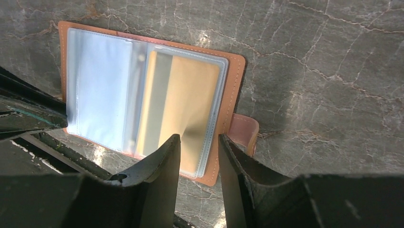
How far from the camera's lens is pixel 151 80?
6.15 inches

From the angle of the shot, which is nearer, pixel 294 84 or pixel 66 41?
pixel 294 84

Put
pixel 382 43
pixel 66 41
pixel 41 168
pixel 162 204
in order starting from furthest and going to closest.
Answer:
pixel 41 168, pixel 66 41, pixel 382 43, pixel 162 204

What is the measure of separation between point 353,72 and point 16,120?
0.785 ft

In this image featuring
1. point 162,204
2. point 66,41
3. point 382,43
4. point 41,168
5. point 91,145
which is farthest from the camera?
point 41,168

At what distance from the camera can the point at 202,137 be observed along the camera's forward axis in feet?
0.513

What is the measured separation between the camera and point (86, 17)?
0.558ft

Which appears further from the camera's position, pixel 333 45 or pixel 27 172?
pixel 27 172

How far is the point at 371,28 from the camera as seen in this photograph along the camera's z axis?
4.58 inches

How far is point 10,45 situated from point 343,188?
284 mm

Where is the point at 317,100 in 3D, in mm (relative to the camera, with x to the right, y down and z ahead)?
(75, -9, 133)

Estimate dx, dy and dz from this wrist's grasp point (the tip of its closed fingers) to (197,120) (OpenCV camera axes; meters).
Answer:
(-0.001, -0.013, 0.004)

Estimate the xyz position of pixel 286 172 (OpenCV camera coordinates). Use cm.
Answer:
(6.2, 4.3, 15.0)

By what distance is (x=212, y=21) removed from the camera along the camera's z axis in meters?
0.141

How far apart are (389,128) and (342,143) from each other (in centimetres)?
2.7

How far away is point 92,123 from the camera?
0.181 m

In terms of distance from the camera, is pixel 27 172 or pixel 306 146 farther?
pixel 27 172

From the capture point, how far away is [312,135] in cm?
13.9

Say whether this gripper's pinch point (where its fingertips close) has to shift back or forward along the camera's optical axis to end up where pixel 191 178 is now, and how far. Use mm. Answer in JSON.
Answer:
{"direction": "forward", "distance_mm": 21}

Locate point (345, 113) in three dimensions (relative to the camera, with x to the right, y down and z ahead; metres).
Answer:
(0.092, -0.001, 0.130)

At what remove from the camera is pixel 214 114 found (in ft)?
0.496

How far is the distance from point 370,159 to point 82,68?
22.2 centimetres

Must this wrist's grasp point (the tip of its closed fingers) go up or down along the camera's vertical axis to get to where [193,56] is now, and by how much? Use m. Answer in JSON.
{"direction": "up", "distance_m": 0.058}

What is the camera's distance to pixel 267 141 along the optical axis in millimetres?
149

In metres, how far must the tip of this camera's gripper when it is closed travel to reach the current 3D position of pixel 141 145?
0.055

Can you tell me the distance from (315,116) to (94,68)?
0.560 feet

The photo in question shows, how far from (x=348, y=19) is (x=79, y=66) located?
0.196 m
